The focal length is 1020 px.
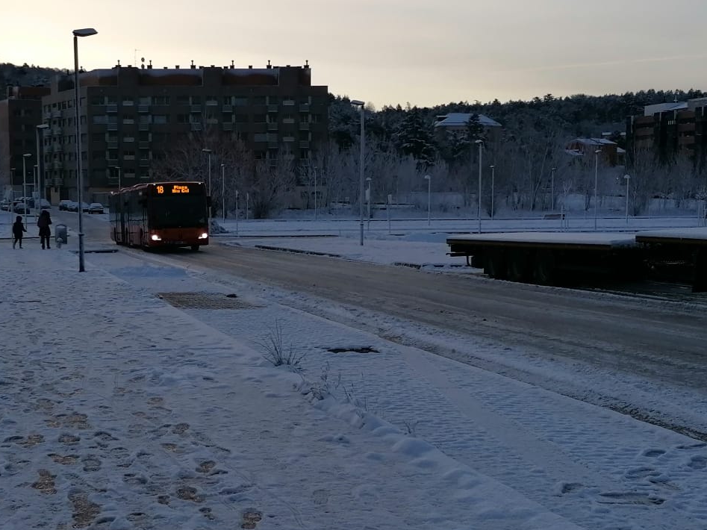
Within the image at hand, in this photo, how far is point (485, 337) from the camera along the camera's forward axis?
1489 cm

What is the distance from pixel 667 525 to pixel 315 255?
33207mm

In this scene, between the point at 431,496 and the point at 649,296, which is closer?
the point at 431,496

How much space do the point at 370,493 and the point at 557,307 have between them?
13.4 m

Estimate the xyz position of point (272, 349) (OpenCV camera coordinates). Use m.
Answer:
(-0.98, 1.03, 12.29)

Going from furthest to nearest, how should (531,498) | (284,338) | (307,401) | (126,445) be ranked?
(284,338) > (307,401) > (126,445) > (531,498)

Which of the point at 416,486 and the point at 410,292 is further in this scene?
the point at 410,292

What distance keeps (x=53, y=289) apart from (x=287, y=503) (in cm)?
1673

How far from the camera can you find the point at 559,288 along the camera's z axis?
24.4 m

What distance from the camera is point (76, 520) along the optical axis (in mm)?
5881

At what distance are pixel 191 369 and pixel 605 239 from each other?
14.6 meters

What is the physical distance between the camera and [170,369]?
11.1 metres

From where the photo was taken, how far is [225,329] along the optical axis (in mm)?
15262

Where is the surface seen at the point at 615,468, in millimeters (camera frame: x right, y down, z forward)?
(1836, 1437, 7269)

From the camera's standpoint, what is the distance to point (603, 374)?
1159 cm

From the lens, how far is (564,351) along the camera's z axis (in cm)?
1350

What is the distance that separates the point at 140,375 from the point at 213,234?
5480 cm

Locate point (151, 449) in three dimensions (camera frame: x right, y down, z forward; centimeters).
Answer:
(-153, 140, 758)

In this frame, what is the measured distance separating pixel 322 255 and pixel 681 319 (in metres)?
22.6

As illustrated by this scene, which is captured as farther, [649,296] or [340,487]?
[649,296]

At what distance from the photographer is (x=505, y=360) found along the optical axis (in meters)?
12.6

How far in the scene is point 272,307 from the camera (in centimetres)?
1902

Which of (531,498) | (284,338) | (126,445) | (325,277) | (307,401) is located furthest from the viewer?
(325,277)
